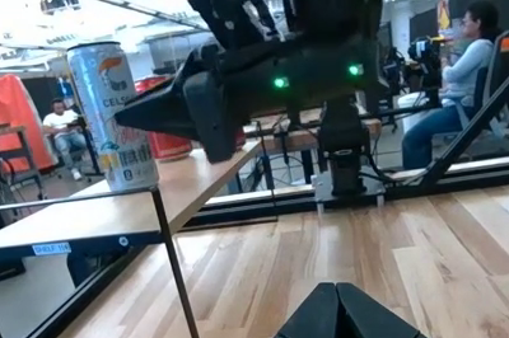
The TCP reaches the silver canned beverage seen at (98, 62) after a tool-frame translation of 20.7 cm left, 7.4 cm up and 33.1 cm forward.
